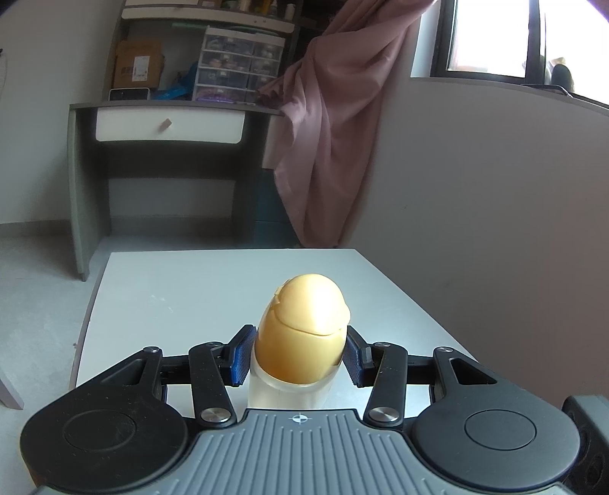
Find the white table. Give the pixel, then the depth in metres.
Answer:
(190, 289), 0.319 metres

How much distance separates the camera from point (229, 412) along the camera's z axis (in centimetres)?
6.2

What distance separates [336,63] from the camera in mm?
927

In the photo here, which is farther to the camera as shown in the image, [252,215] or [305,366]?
[252,215]

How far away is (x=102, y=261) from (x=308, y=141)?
110.2 cm

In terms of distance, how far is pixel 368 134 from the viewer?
102.7cm

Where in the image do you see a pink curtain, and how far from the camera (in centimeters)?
(331,126), 102.3 centimeters

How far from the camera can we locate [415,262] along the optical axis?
2.973 ft

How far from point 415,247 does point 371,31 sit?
2.739 feet

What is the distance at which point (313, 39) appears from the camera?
3.296 feet

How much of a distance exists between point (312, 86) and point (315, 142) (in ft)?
0.86

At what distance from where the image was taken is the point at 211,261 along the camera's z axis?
1.263 feet

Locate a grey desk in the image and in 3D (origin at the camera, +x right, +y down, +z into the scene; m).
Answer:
(168, 130), at (-0.481, -0.474, 0.851)

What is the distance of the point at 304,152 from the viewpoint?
1027mm

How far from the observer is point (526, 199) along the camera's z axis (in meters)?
0.53

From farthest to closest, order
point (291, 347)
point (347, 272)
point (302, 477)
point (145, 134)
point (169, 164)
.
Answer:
point (169, 164)
point (145, 134)
point (347, 272)
point (291, 347)
point (302, 477)

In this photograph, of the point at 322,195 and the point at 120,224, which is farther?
the point at 120,224

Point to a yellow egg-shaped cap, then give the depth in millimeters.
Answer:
(303, 331), 106 millimeters

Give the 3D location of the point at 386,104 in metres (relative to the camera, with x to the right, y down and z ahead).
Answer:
(0.320, -0.619, 0.954)

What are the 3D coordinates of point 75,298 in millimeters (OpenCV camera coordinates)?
(-933, 143, 890)

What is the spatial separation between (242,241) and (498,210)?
1090 millimetres
